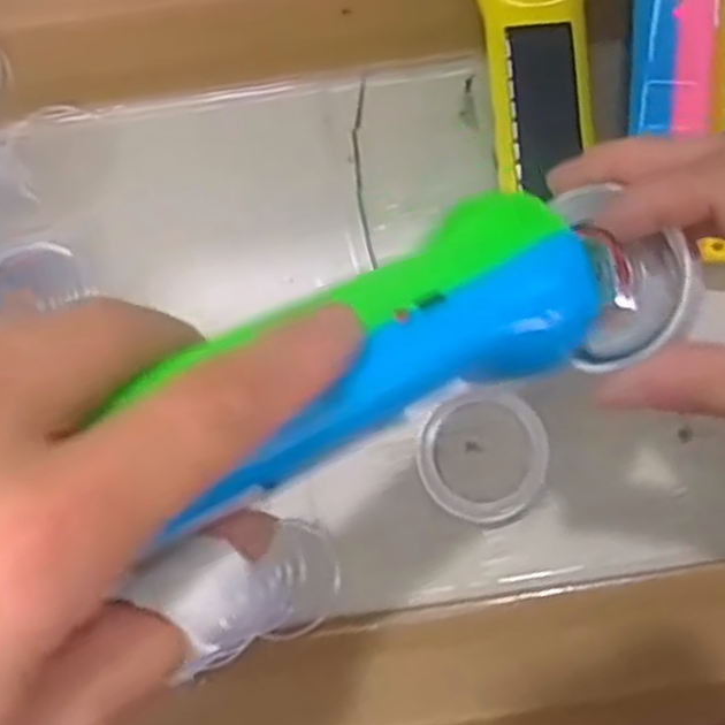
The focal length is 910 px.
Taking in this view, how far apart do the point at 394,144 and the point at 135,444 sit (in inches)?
10.84

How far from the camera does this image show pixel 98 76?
426mm

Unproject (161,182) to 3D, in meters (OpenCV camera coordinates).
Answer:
(-0.090, -0.082, 0.414)

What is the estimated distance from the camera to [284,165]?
0.409 m

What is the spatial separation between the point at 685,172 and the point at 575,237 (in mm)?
33

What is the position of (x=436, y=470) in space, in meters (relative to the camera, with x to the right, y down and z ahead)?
(0.032, 0.044, 0.393)

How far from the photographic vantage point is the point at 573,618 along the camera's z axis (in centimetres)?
39.4

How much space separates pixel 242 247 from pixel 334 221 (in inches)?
1.69

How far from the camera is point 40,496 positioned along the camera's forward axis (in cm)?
14.4

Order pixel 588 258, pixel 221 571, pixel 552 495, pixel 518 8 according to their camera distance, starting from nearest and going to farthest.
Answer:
pixel 221 571 → pixel 588 258 → pixel 518 8 → pixel 552 495

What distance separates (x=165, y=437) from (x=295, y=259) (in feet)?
0.844

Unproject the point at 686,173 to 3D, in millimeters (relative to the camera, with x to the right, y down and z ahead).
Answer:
(82, -48, 220)

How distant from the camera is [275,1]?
1.335ft

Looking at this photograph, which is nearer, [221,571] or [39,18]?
[221,571]

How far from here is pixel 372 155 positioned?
1.321 feet

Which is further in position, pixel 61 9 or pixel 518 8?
pixel 61 9

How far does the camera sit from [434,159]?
398 mm

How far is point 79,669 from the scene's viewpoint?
17.0cm

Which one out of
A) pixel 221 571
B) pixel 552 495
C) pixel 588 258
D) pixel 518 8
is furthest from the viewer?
pixel 552 495

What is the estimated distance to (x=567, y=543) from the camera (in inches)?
15.46

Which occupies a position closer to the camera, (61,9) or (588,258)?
(588,258)

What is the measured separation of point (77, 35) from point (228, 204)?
0.106 m

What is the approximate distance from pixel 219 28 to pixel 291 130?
6.2 centimetres
